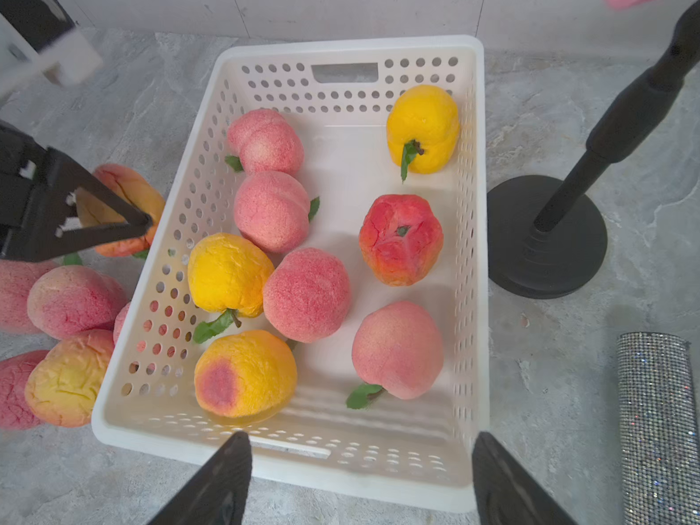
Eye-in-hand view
Suppose the black stand near (546, 222) and a cup placed at the exact middle of the image trade positions. Which way does the cup travel, right or left? -> right
If every pixel's x were replaced by width minus x, which side would the glittery cylinder near (661, 453) land on, right or left? -> left
If the orange-pink peach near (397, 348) and the glittery cylinder near (661, 453) exchange spots in this image, where does the glittery cylinder near (661, 453) sit relative to the orange-pink peach, right or left? -> left
